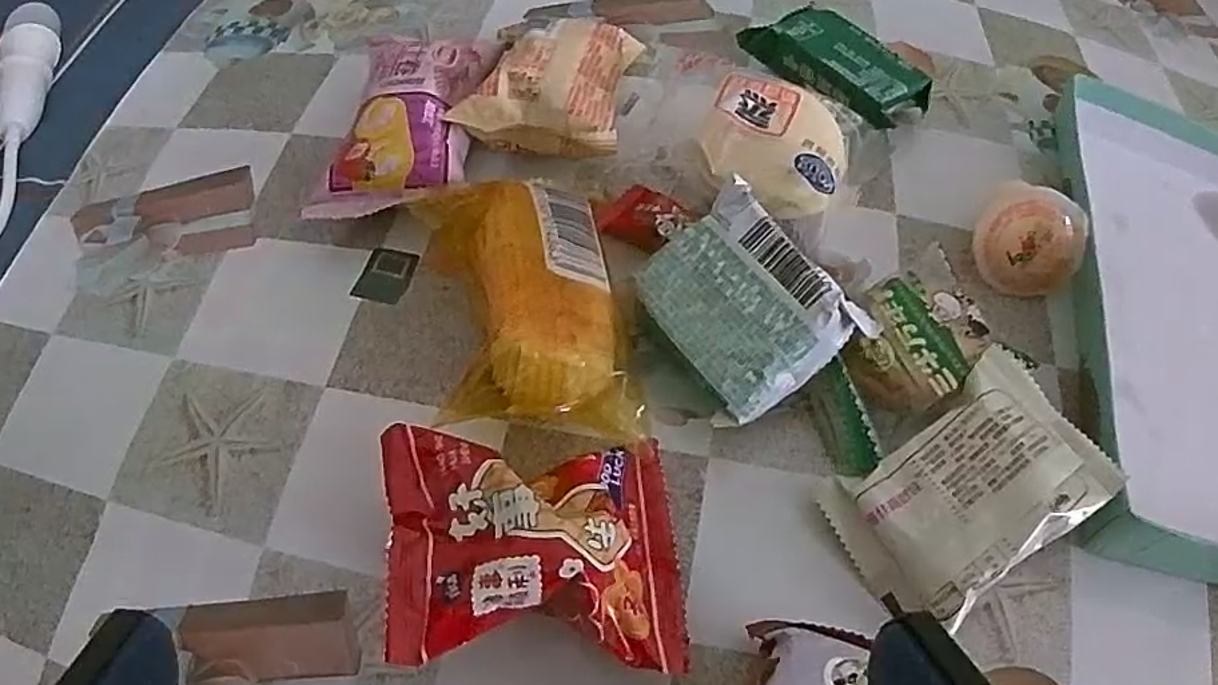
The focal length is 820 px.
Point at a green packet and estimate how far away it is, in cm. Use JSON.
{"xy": [814, 47], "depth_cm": 32.5}
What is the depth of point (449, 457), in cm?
22.3
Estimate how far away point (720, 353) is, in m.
0.25
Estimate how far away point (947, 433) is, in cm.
22.8
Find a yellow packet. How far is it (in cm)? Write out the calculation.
Position in the image: (524, 241)
Opposite edges: (512, 180), (542, 420)
Apparent span = √((542 − 512)² + (420 − 180)²) = 242 px
True span ≈ 7.9 cm
Depth = focal length × true span ÷ apparent span = 820 × 7.9 ÷ 242 = 26.8 cm
